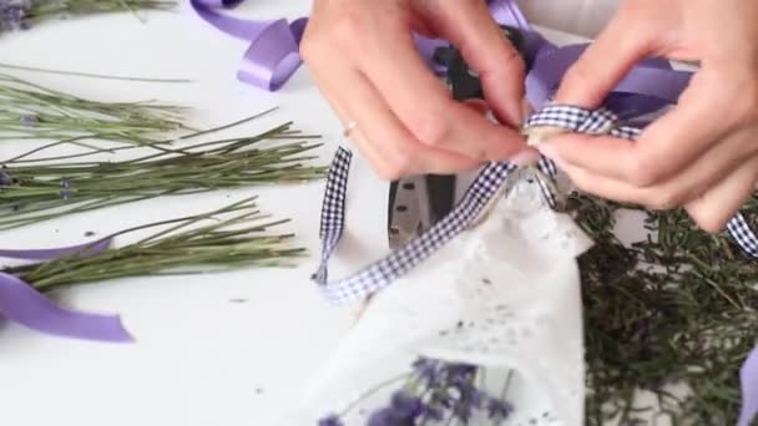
what is the distance from camera to pixel [564, 31] minus the distance to pixel [166, 294]
[cm] A rough figure will do.
Answer: around 21cm
quick q: pixel [403, 229] farther from cam than pixel [535, 283]?
Answer: yep
How far off is the scissors from whoever took this picture (cm)? A rough figure will do.
Answer: around 84cm
How far does the metal scissor blade seen at [408, 209] sit from the scissors seen at [435, 189] (cm)? A rough figure will do.
Answer: around 2cm
How far into the scene is the metal scissor blade seen at [408, 209], counting from the camera (cm)? A rough figure will do.
Answer: around 85cm
What's the as-the-crow-flies distance from pixel [403, 229] to pixel [535, 283] (cm)? A rough figure will do.
Answer: around 12cm
Find the distance between pixel [564, 31] and pixel [166, 294]. [cm] A rough figure will do.
Answer: around 33cm
